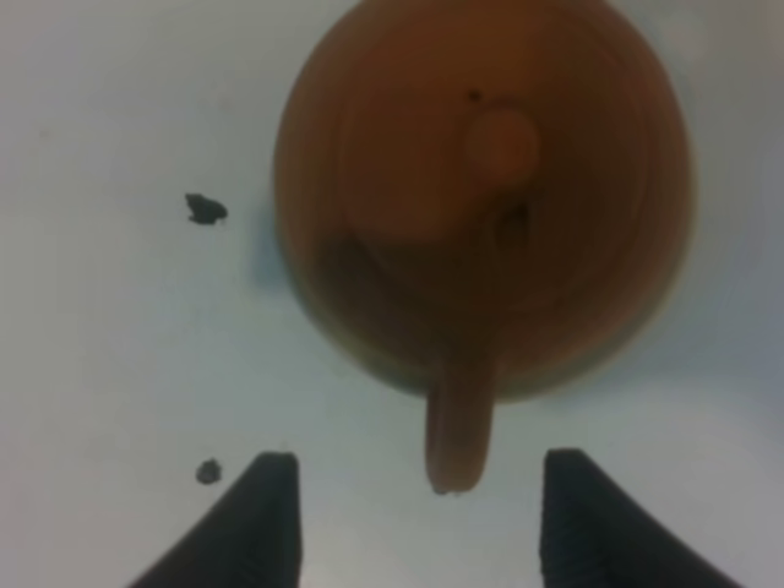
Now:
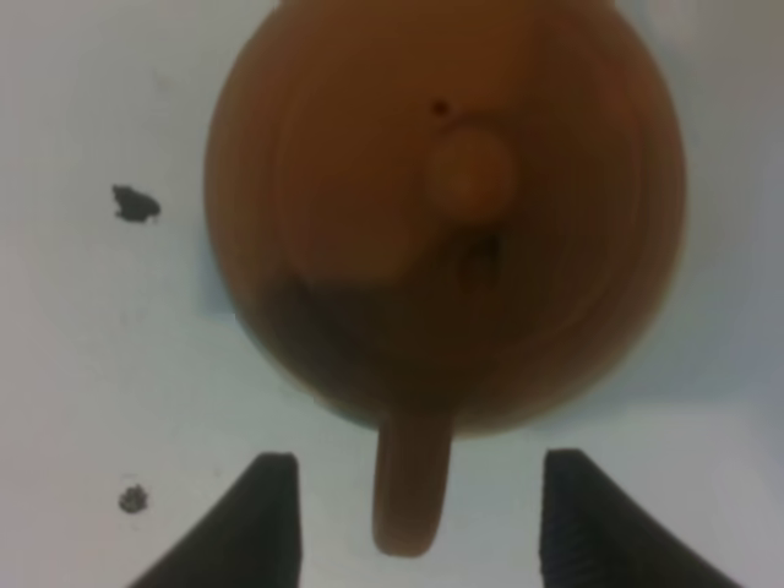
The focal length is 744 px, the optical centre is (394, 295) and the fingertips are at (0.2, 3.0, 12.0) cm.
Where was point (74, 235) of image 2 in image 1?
[152, 238]
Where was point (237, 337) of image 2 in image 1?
[294, 322]
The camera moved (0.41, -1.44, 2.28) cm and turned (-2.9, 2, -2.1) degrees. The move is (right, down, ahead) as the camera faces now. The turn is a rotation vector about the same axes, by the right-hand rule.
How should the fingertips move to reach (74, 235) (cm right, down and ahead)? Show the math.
In image 1: (152, 238)
Lens distortion: small
With the camera's turn undone = (152, 238) rotated by (2.9, -2, 2.1) degrees = (125, 190)
Parallax in x = 125 - 74 = 51 px
Pixels from centre = 125 - 394 = -269 px
Depth = (focal length * move right - pixels from centre * move ahead) / parallax = (744 * 0.41 - (-269) * 2.28) / 51 = (305.04 - (-613.32)) / 51 = 918.36 / 51 = 18.0 cm
Right of the camera = (x - centre x) * depth / focal length = (74 - 394) * 18.0 / 744 = -7.7 cm
Down from the camera = (y - centre y) * depth / focal length = (235 - 295) * 18.0 / 744 = -1.5 cm
Offset = (right, down, depth) - fingertips = (-7.7, -1.5, 18.0) - (0.2, 3.0, 12.0) = (-7.9, -4.5, 6.0) cm
If I closed now, would that point be between the fingertips? no
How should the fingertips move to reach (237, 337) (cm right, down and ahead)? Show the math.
In image 1: (294, 322)
Lens distortion: small
With the camera's turn undone = (294, 322) rotated by (2.9, -2, 2.1) degrees = (267, 280)
Parallax in y = 280 - 337 = -57 px
Pixels from centre = 280 - 295 = -15 px
Depth = (focal length * move down - pixels from centre * move ahead) / parallax = (744 * (-1.44) - (-15) * 2.28) / (-57) = (-1071.36 - (-34.2)) / (-57) = -1037.16 / (-57) = 18.2 cm
Right of the camera = (x - centre x) * depth / focal length = (237 - 394) * 18.2 / 744 = -3.8 cm
Down from the camera = (y - centre y) * depth / focal length = (337 - 295) * 18.2 / 744 = 1.0 cm
Offset = (right, down, depth) - fingertips = (-3.8, 1.0, 18.2) - (0.2, 3.0, 12.0) = (-4.0, -2.0, 6.2) cm
If I closed now, would that point be between the fingertips? no
